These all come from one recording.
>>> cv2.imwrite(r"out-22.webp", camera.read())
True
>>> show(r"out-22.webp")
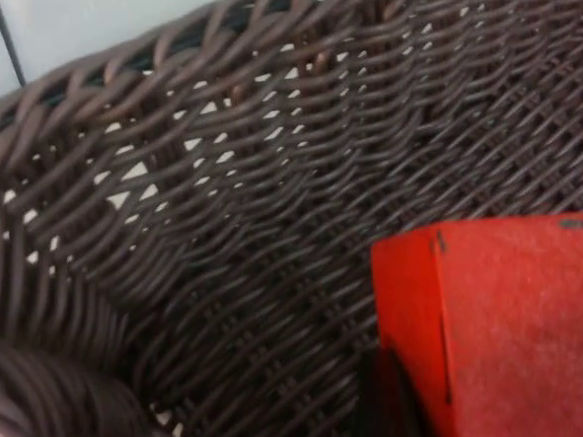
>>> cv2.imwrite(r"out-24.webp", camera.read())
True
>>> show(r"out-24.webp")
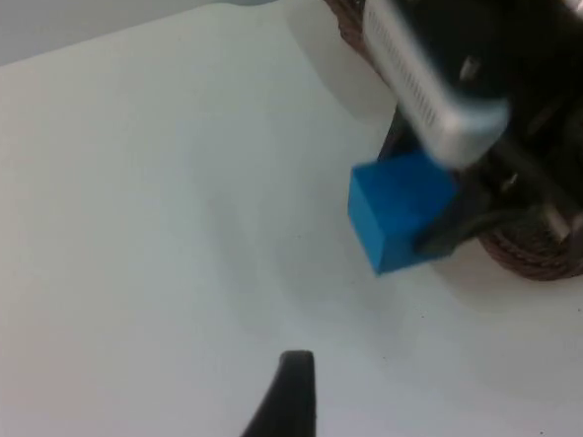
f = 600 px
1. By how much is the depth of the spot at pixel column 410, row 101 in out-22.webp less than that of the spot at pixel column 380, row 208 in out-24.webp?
5.2 in
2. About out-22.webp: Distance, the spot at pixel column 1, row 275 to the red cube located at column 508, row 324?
About 3.4 in
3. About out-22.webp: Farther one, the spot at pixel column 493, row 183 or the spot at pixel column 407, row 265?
The spot at pixel column 493, row 183
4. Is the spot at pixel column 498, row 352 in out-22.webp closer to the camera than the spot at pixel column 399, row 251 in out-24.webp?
Yes
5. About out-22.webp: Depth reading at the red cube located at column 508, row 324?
About 3.3 in
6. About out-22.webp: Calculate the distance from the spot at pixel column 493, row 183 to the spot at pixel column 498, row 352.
About 4.8 in
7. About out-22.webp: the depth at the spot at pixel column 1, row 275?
About 4.4 in
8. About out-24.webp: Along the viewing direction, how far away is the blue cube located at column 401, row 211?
About 12.6 in
